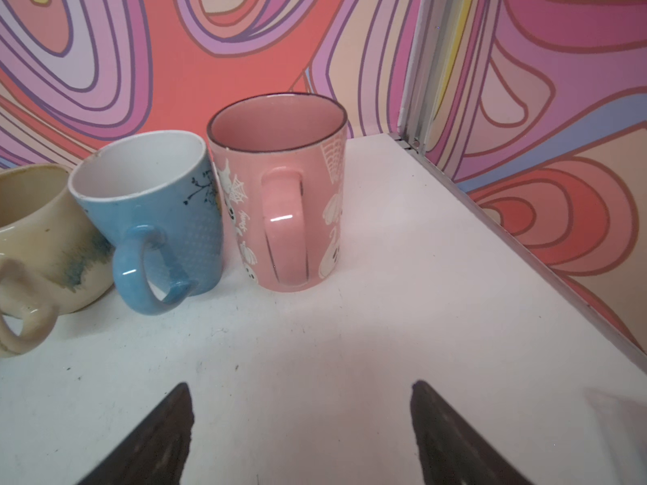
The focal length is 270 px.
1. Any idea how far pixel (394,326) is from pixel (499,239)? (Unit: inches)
Just about 5.5 in.
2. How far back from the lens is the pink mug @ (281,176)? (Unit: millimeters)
The pink mug @ (281,176) sits about 134 mm away.
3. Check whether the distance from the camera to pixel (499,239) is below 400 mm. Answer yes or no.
yes
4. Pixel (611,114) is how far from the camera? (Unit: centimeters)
Roughly 23.6 cm.
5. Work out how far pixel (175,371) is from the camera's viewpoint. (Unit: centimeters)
I'd say 17.4 cm.
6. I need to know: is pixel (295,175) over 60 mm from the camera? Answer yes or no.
yes
